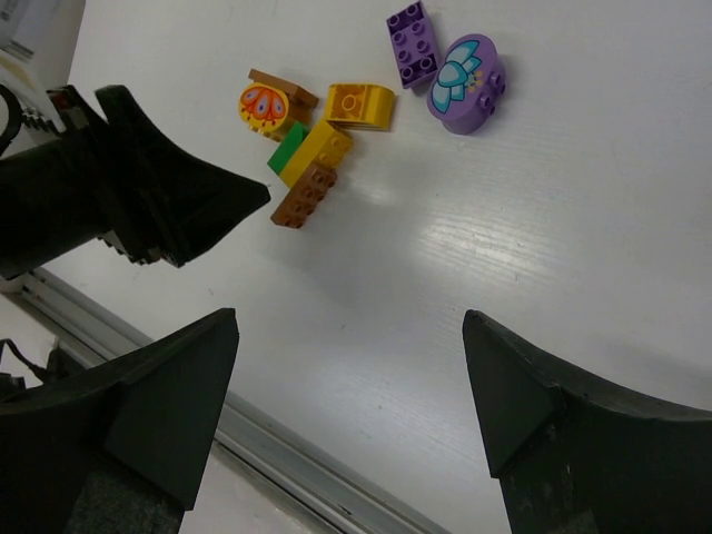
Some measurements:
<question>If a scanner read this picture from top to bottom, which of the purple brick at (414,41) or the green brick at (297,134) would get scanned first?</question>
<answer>the purple brick</answer>
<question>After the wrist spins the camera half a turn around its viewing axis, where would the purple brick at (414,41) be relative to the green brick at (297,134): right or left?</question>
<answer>left</answer>
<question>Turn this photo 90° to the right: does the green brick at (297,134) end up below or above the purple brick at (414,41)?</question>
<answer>above</answer>
